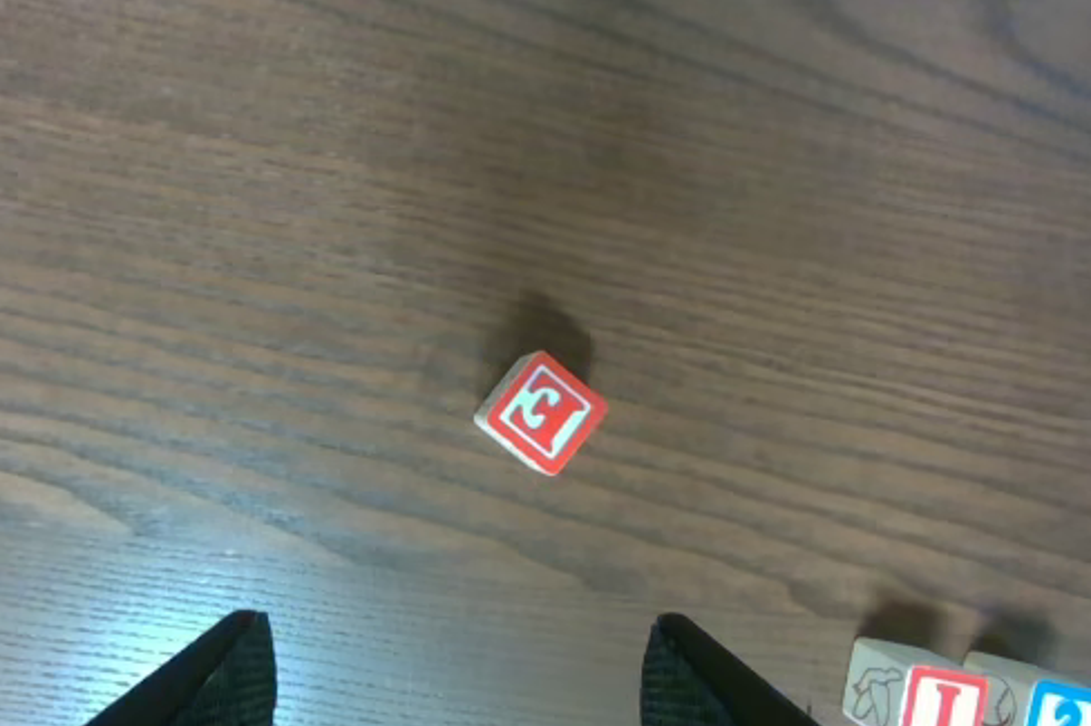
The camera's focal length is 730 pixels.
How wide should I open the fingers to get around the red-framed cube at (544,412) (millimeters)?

About 32 mm, judging by the image.

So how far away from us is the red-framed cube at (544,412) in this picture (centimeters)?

The camera is 23.3 cm from the red-framed cube at (544,412).

